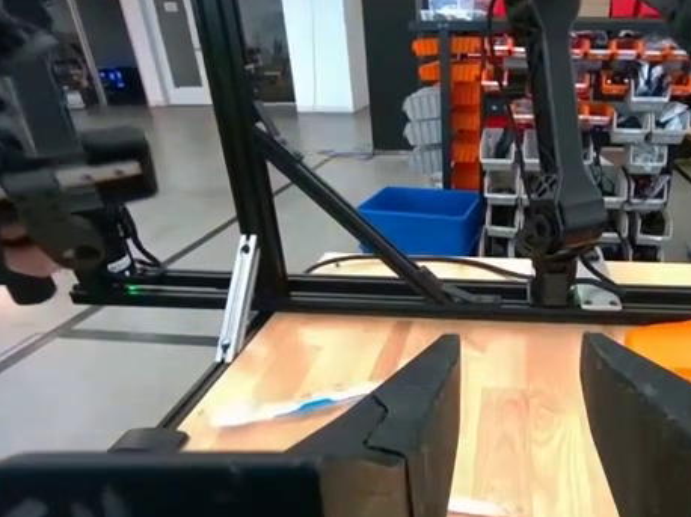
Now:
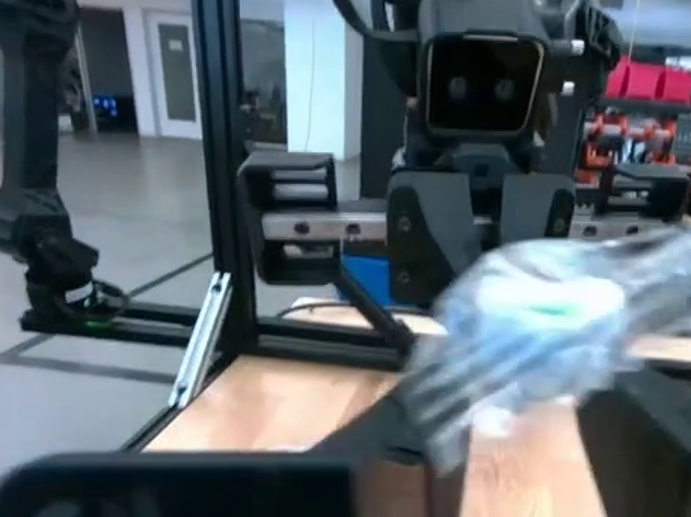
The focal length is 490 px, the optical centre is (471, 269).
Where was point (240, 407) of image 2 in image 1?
[280, 361]
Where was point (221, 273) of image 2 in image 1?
[247, 236]
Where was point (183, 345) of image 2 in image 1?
[221, 307]
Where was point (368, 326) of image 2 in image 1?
[394, 275]
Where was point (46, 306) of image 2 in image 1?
[91, 279]
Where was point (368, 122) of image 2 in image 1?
[375, 70]
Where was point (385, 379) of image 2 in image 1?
[415, 324]
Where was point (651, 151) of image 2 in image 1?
[668, 74]
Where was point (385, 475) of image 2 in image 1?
on the gripper
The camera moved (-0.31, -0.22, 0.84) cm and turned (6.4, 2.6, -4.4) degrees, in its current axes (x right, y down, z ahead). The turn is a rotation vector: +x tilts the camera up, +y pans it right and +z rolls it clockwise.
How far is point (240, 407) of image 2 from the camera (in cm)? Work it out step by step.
Match in image 1: (280, 361)
Lens distortion: small
Without the rotation = (280, 361) rotated by (-6.4, -2.6, 4.4) degrees = (239, 405)
Parallax in y = 405 - 407 = -2 px, too small to triangulate
Depth ~ 50.7 cm
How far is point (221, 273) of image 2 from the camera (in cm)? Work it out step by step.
Match in image 1: (247, 236)
Lens distortion: small
Without the rotation = (247, 236) rotated by (-6.4, -2.6, 4.4) degrees = (221, 272)
Parallax in y = 272 - 273 = -1 px, too small to triangulate
Depth ~ 56.5 cm
